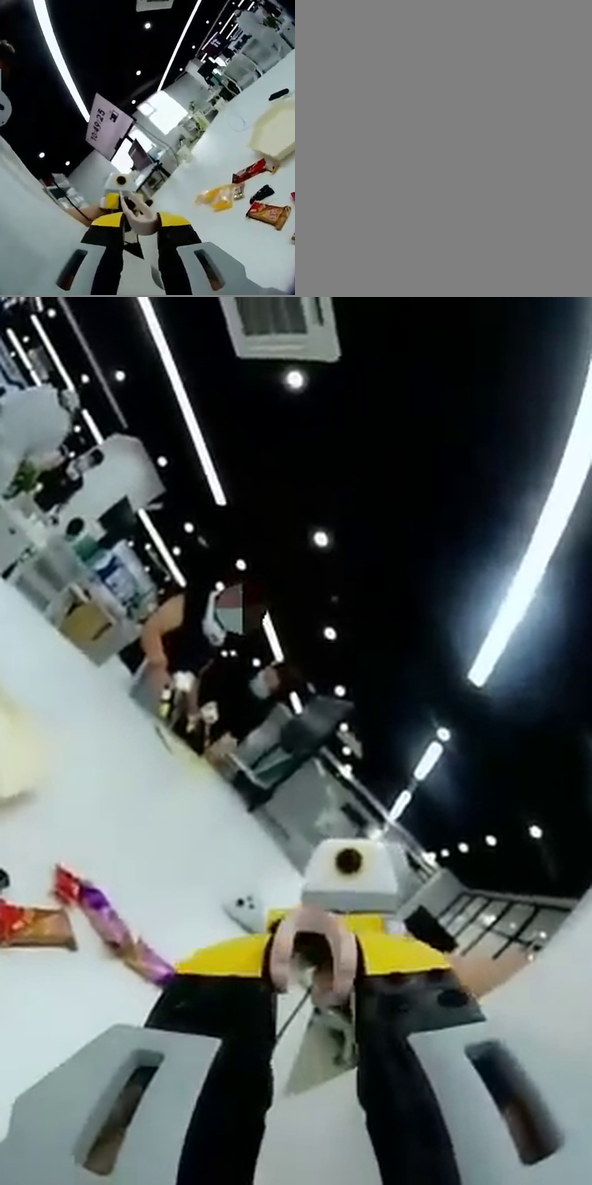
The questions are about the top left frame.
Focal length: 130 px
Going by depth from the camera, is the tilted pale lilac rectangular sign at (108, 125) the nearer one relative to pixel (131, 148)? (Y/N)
Y
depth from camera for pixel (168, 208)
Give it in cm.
46.3 centimetres
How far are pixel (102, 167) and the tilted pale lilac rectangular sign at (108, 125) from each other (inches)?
142.9 inches
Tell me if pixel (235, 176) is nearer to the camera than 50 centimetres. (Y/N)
Y
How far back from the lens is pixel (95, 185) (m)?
4.075 metres
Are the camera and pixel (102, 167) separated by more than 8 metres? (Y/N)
N
